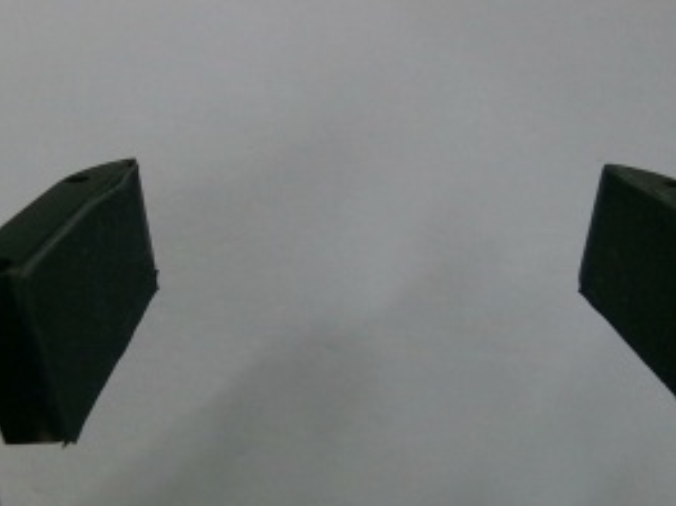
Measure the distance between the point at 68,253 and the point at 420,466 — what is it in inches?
3.60

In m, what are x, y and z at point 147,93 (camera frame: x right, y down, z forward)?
(-0.064, -0.054, 0.187)

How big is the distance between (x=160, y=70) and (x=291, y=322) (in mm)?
106

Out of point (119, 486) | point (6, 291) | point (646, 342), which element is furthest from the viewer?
point (119, 486)

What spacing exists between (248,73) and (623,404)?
15.3 cm

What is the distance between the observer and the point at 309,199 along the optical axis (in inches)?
6.54

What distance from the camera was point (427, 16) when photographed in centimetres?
20.9

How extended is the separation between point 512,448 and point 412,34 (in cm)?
14.6

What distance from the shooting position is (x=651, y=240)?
8.8cm

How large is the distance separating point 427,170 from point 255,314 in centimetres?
6.9

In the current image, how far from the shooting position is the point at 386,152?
17.6 centimetres

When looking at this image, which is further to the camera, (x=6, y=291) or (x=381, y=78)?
(x=381, y=78)

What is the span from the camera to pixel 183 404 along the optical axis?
13.5 centimetres

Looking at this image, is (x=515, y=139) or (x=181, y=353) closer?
(x=181, y=353)

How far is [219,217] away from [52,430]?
0.09 metres

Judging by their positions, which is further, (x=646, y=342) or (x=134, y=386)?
(x=134, y=386)

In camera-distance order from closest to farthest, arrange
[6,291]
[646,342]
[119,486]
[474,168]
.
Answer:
[6,291]
[646,342]
[119,486]
[474,168]

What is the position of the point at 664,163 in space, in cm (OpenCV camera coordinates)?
(10.3, -2.9, 17.6)

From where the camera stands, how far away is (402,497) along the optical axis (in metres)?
0.12

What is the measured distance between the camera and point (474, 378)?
13.9 centimetres

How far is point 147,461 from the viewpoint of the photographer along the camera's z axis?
0.420 ft

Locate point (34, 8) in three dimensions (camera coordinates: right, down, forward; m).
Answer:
(-0.114, -0.092, 0.208)

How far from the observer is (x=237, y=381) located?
13.8cm
